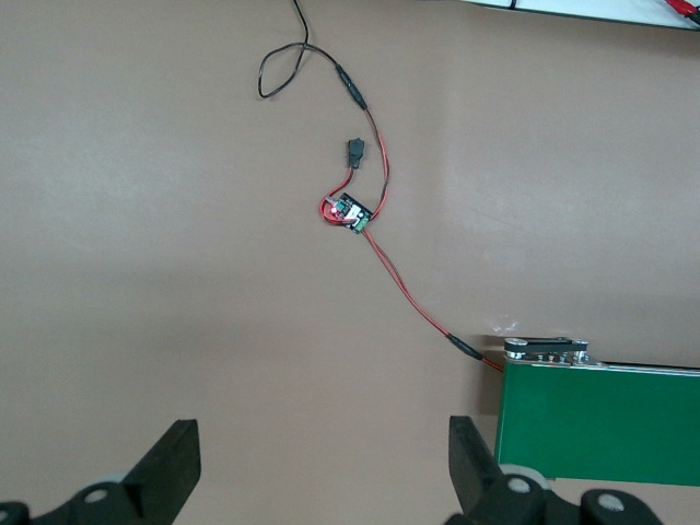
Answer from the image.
the surface at x=385, y=419 z distance from camera (m): 0.61
the surface at x=31, y=455 z-depth (m): 0.60
d(the surface at x=385, y=419, the surface at x=575, y=368) (m): 0.26
camera range to the surface at x=236, y=486 (m): 0.61
the surface at x=575, y=368 z-depth (m): 0.54
